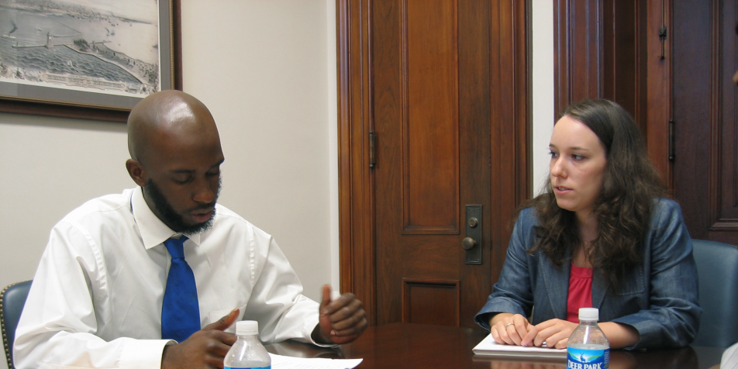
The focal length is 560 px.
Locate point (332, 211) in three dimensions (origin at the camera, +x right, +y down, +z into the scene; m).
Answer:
(-0.20, 0.15, 3.11)

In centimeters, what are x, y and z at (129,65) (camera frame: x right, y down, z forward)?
(-95, -47, 222)

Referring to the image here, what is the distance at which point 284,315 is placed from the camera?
5.30 feet

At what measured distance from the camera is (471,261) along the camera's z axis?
8.59ft

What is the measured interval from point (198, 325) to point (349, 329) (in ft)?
1.24

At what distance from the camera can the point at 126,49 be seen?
7.25 ft

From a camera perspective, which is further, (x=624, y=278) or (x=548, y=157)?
(x=548, y=157)

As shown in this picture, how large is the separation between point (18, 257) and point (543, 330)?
1733mm

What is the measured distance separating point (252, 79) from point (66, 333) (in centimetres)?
175

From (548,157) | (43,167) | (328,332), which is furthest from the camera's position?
(548,157)

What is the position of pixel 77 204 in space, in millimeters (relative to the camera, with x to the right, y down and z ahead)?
(-1081, 73, 2078)

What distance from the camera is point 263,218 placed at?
8.95 ft

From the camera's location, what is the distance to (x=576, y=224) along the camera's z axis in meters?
1.82

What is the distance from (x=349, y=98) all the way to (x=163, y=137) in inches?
66.2

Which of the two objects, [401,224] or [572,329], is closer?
[572,329]

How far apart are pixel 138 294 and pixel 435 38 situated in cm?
189

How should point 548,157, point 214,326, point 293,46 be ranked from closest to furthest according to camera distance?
point 214,326 → point 548,157 → point 293,46

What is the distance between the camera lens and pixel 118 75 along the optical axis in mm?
2182

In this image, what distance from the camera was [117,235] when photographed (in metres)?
1.42

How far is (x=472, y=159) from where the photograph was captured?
263cm

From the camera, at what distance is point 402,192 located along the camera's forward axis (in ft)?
9.25

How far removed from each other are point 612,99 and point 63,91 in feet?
6.98

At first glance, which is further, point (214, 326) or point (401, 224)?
point (401, 224)
